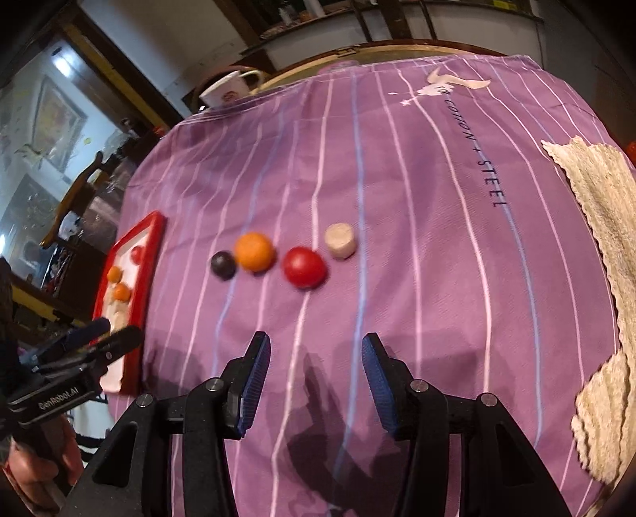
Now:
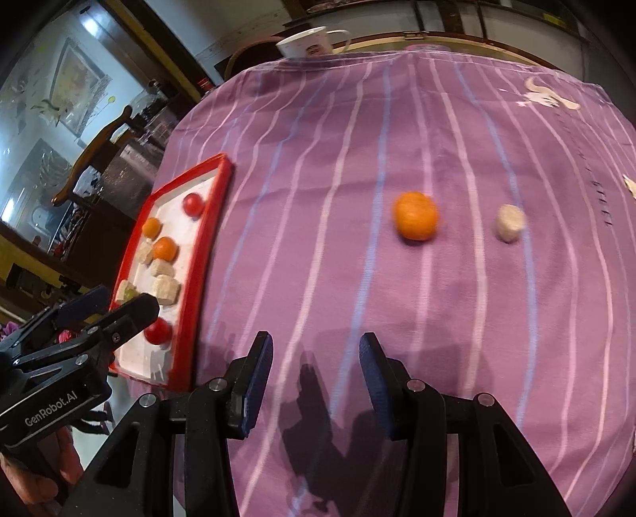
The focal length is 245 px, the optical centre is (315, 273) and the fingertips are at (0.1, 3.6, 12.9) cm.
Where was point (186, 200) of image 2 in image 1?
[133, 251]
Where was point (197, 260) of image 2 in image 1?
[137, 300]
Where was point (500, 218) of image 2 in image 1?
[325, 239]
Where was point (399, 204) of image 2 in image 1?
[238, 245]
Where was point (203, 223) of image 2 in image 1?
[141, 271]
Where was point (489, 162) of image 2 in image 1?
[345, 179]
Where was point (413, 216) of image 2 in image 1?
[245, 253]
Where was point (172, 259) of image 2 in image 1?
[127, 299]
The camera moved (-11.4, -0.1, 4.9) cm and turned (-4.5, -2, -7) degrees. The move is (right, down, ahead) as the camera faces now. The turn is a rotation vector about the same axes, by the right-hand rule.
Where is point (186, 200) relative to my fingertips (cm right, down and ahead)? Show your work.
Same point in image 1: (133, 251)
Lens distortion: too large to triangulate
Depth ≈ 27.2 cm
Right of the camera ≈ -16.4 cm
Down from the camera ≈ -9.4 cm
From the fingertips = (right, down, depth) - fingertips = (-16.4, -9.4, 27.2) - (0.1, 3.6, 12.9) = (-16.5, -13.0, 14.3) cm
Between the fingers? no
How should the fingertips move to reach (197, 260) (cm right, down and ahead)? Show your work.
Same point in image 1: (137, 300)
Lens distortion: too large to triangulate
Depth ≈ 22.0 cm
Right of the camera ≈ -11.5 cm
Down from the camera ≈ -1.3 cm
From the fingertips = (right, down, depth) - fingertips = (-11.5, -1.3, 22.0) - (0.1, 3.6, 12.9) = (-11.6, -4.9, 9.1) cm
Between the fingers? no
